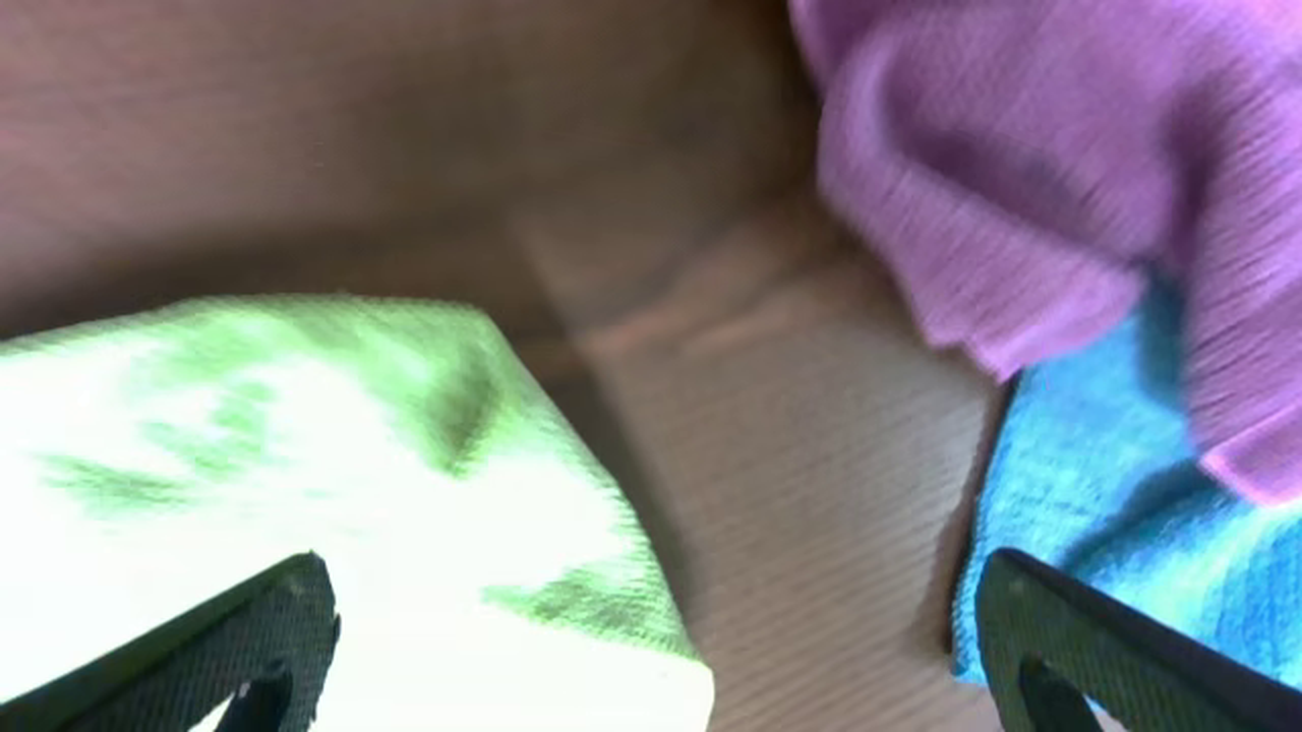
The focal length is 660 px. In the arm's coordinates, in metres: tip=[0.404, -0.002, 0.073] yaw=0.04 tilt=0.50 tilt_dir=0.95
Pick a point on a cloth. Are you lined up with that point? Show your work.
Cloth: pixel (237, 434)
Spot straight below the gripper: (572, 519)
Gap right in the image: about -0.066 m
Gap up in the image: about 0.019 m
Image right, in the arm's axes = (cos(yaw), sin(yaw)) = (cos(0.04), sin(0.04)) = (0.999, 0.040)
Image up, in the arm's axes = (-sin(yaw), cos(yaw)) = (-0.040, 0.999)
Move = gap right * image right + gap up * image up = -0.066 * (0.999, 0.040) + 0.019 * (-0.040, 0.999) = (-0.067, 0.016) m
New position = tip + move = (0.404, -0.002) + (-0.067, 0.016) = (0.337, 0.014) m
Distance to move = sqrt((-0.067)^2 + 0.016^2) = 0.069 m
Lined up (within 0.02 m)? 0.069 >= 0.02, so no
